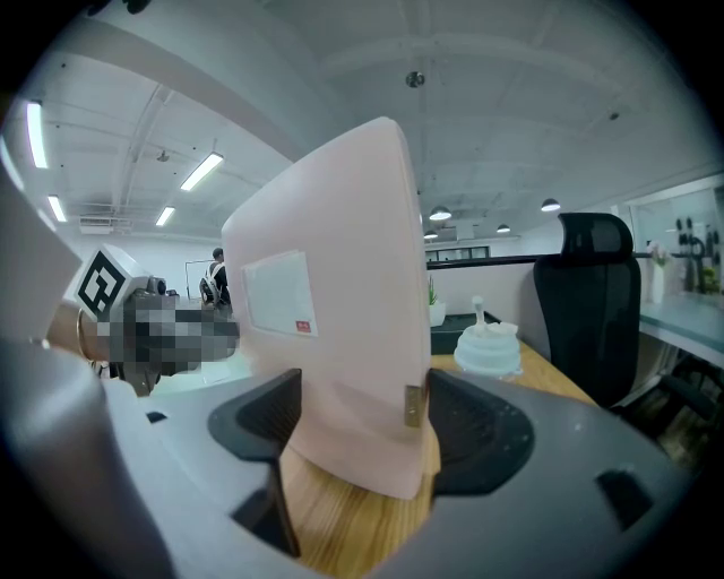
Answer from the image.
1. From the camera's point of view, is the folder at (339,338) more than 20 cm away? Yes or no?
no
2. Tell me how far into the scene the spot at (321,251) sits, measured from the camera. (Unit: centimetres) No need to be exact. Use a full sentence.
The camera is separated from the spot at (321,251) by 9 cm.
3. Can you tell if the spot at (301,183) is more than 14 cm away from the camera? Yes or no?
no
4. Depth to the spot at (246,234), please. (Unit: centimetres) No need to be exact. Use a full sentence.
Measured from the camera, the spot at (246,234) is 12 cm away.
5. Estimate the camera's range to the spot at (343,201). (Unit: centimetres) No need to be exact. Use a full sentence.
As far as I can tell, the spot at (343,201) is 8 cm from the camera.
